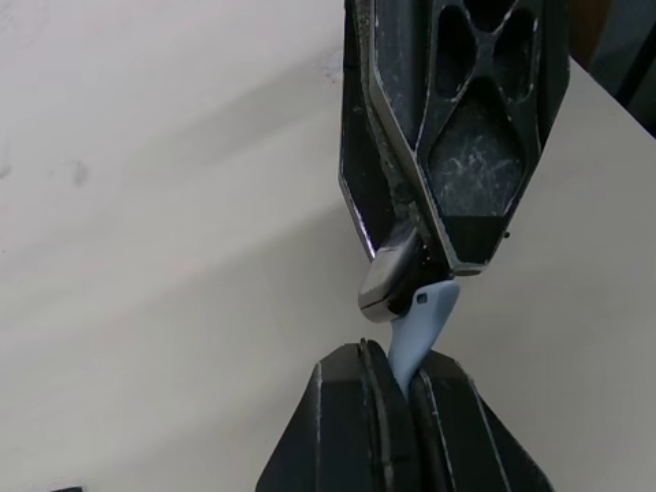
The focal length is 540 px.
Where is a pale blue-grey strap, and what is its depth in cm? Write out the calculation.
Location: (416, 331)
Opposite edges: (392, 374), (440, 282)
Apparent size = √((440 − 392)² + (374 − 282)²) = 104 px
Physical size ≈ 1.5 cm
Distance = focal length × physical size / apparent size = 540 × 1.5 / 104 = 7.8 cm
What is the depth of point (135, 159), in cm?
23.6
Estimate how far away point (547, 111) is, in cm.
7.6
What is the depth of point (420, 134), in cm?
7.2
